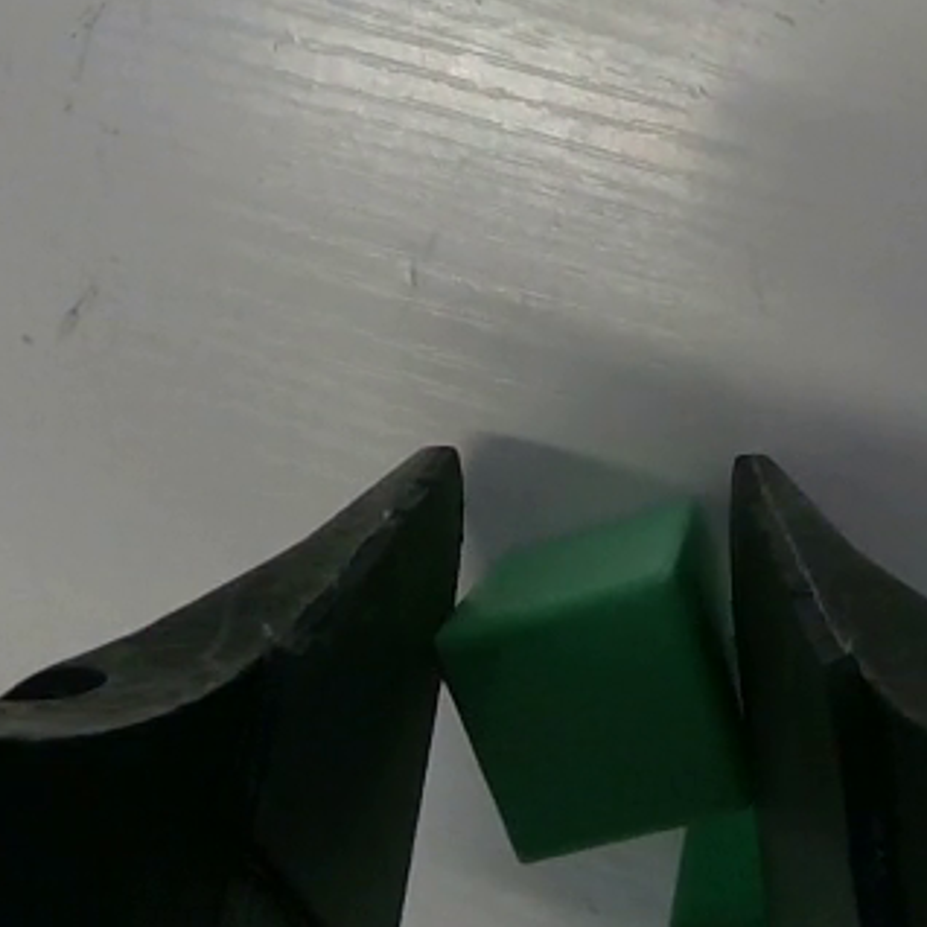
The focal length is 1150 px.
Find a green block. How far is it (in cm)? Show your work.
Pixel: (584, 657)
Opposite edges: (555, 539), (644, 832)
Size in the image = √((644 − 555)² + (832 − 539)²) = 306 px
Actual size ≈ 3.6 cm
Depth = focal length × actual size / size in the image = 1150 × 3.6 / 306 = 13.5 cm
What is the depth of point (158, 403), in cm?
15.7
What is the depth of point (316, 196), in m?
0.15
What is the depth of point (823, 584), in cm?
9.8
